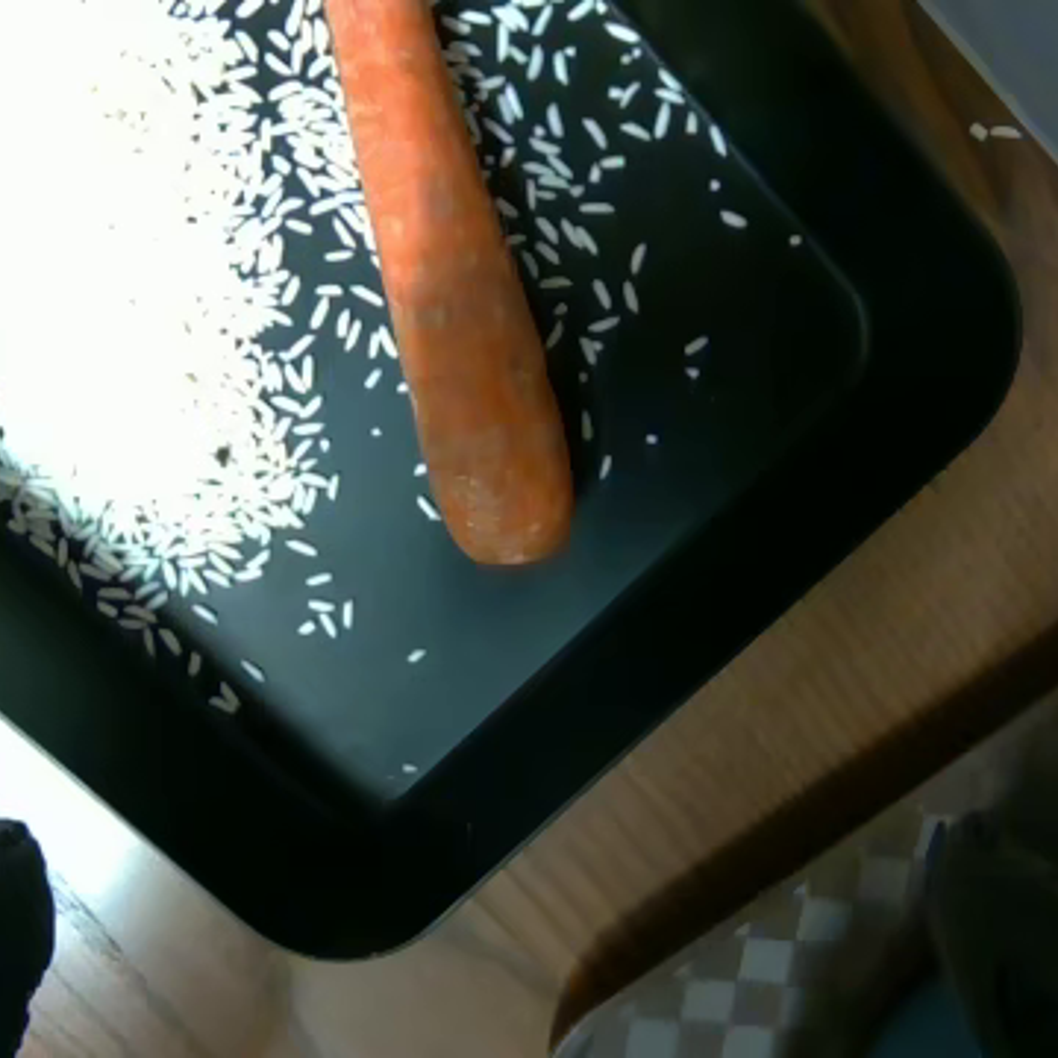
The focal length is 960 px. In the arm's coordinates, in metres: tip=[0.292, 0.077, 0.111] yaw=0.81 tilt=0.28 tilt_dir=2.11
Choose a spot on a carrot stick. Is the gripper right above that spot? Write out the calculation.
Carrot stick: pixel (492, 439)
Spot straight below the gripper: (438, 583)
Gap right in the picture ≈ 0.009 m
Gap up in the picture ≈ 0.034 m
Picture right, in the arm's axes = (cos(yaw), sin(yaw)) = (cos(0.81), sin(0.81)) = (0.689, 0.724)
Picture up, in the arm's axes = (-sin(yaw), cos(yaw)) = (-0.724, 0.689)
Move = gap right * picture right + gap up * picture up = 0.009 * (0.689, 0.724) + 0.034 * (-0.724, 0.689) = (-0.018, 0.030) m
New position = tip + move = (0.292, 0.077) + (-0.018, 0.030) = (0.274, 0.107) m
Length of the move = sqrt((-0.018)^2 + 0.030^2) = 0.035 m
Lined up (within 0.02 m)? 0.035 >= 0.02, so no
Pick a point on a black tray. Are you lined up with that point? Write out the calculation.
Black tray: pixel (342, 856)
Spot straight below the gripper: (438, 583)
Gap right in the picture ≈ -0.023 m
Gap up in the picture ≈ -0.063 m
Picture right, in the arm's axes = (cos(yaw), sin(yaw)) = (cos(0.81), sin(0.81)) = (0.689, 0.724)
Picture up, in the arm's axes = (-sin(yaw), cos(yaw)) = (-0.724, 0.689)
Move = gap right * picture right + gap up * picture up = -0.023 * (0.689, 0.724) + (-0.063) * (-0.724, 0.689) = (0.030, -0.060) m
New position = tip + move = (0.292, 0.077) + (0.030, -0.060) = (0.322, 0.017) m
Length of the move = sqrt(0.030^2 + (-0.060)^2) = 0.067 m
Lined up (within 0.02 m)? 0.067 >= 0.02, so no
